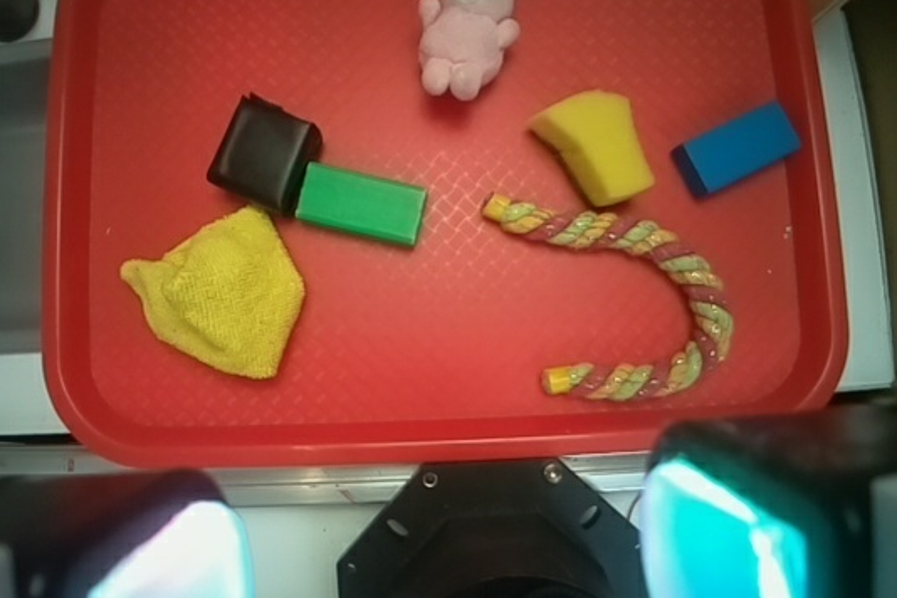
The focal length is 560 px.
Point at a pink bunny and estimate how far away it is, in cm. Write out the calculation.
Location: (471, 17)
Opposite edges: (418, 7), (515, 19)
Apparent size = √((515 − 418)² + (19 − 7)²) = 98 px
Physical size ≈ 4.8 cm
Depth = focal length × physical size ÷ apparent size = 560 × 4.8 ÷ 98 = 27.4 cm
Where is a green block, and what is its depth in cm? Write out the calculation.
Location: (360, 207)
Opposite edges: (301, 190), (421, 219)
Apparent size = √((421 − 301)² + (219 − 190)²) = 123 px
Physical size ≈ 6.0 cm
Depth = focal length × physical size ÷ apparent size = 560 × 6.0 ÷ 123 = 27.3 cm
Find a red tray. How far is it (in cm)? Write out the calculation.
Location: (442, 400)
Opposite edges: (48, 185), (831, 172)
Apparent size = √((831 − 48)² + (185 − 172)²) = 783 px
Physical size ≈ 39.9 cm
Depth = focal length × physical size ÷ apparent size = 560 × 39.9 ÷ 783 = 28.5 cm
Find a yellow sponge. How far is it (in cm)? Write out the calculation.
Location: (597, 146)
Opposite edges: (570, 96), (622, 200)
Apparent size = √((622 − 570)² + (200 − 96)²) = 116 px
Physical size ≈ 5.5 cm
Depth = focal length × physical size ÷ apparent size = 560 × 5.5 ÷ 116 = 26.6 cm
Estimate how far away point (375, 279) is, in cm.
28.0
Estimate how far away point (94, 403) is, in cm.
26.6
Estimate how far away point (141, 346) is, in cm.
27.3
